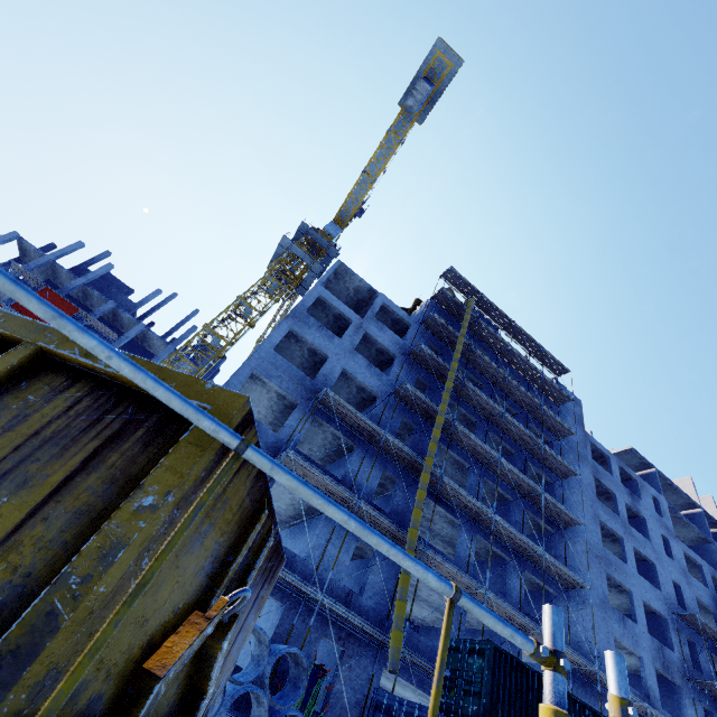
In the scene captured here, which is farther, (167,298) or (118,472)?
(167,298)

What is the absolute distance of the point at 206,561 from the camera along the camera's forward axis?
1462 mm

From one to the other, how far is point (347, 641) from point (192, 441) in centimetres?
1770

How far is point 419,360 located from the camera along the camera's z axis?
25672 millimetres

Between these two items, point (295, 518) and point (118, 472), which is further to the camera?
point (295, 518)

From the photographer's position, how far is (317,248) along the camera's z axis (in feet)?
151

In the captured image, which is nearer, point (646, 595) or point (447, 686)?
point (447, 686)

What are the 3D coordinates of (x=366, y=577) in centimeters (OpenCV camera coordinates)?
(39, 1017, 1664)

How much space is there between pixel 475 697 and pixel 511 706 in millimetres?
1190

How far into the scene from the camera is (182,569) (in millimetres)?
1297

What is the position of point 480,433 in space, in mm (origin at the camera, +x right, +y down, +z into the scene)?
(8816, 5403, 26000)

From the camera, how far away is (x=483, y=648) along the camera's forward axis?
12.6 meters

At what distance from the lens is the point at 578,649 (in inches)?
824

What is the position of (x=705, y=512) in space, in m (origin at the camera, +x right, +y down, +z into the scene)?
(39.17, 17.40, 40.50)

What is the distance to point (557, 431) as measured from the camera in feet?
100

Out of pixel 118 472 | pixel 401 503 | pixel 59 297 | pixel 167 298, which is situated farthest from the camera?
pixel 167 298

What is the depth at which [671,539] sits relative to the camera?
33000mm

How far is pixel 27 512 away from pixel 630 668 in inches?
1562

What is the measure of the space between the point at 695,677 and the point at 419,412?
27.4m

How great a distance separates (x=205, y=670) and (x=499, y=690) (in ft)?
48.8

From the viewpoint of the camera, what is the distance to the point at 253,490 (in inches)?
67.3

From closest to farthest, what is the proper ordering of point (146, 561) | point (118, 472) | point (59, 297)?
point (146, 561)
point (118, 472)
point (59, 297)

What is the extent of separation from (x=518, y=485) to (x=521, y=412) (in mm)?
6761
